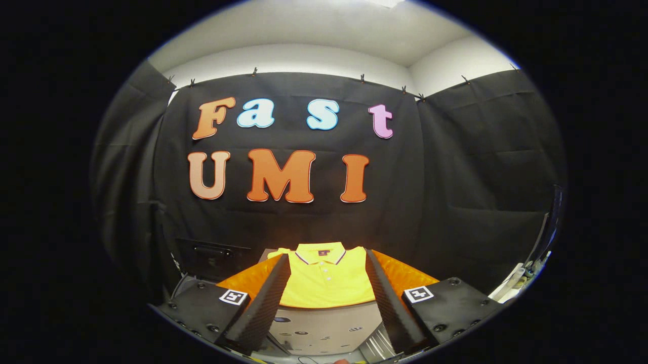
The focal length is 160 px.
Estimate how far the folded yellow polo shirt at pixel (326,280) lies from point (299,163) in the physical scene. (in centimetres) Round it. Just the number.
70
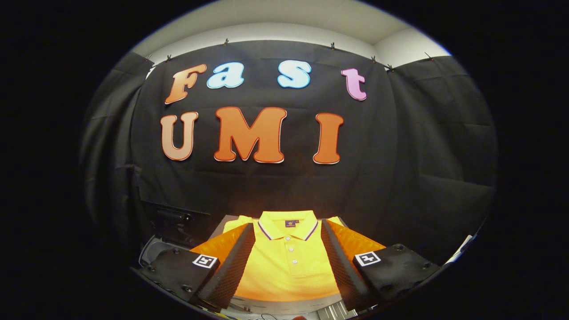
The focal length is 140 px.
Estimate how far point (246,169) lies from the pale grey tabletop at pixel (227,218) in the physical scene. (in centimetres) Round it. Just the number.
37
